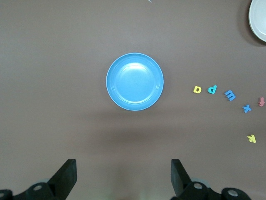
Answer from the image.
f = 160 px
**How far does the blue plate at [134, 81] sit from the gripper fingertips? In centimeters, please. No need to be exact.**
Measured at the fingertips, my distance to the blue plate at [134, 81] is 42 centimeters.

